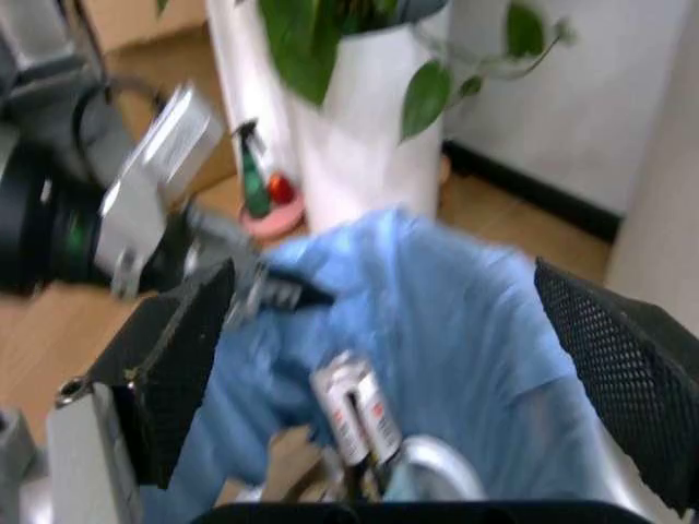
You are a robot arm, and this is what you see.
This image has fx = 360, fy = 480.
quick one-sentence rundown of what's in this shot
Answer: A gripper's dark pads frame a blue plastic liner with some items in it, with another robot arm on the left and a potted plant behind.
Which is nearer in depth, pixel x=247, y=46 or pixel x=620, y=24?
Answer: pixel x=620, y=24
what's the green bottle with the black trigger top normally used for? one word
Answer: Spraying
What margin of depth does pixel x=268, y=161 have over the can near x=356, y=421? I need it in inches. Leave out the unit.
Answer: 29.8
Say the depth of pixel x=541, y=234. I need it in inches. Leave out the unit.
Answer: 34.3
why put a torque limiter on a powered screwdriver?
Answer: It stops driving at a set torque so you don't strip the screw or damage the part.
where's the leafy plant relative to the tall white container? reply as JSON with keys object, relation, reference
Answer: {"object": "leafy plant", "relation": "in", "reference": "tall white container"}
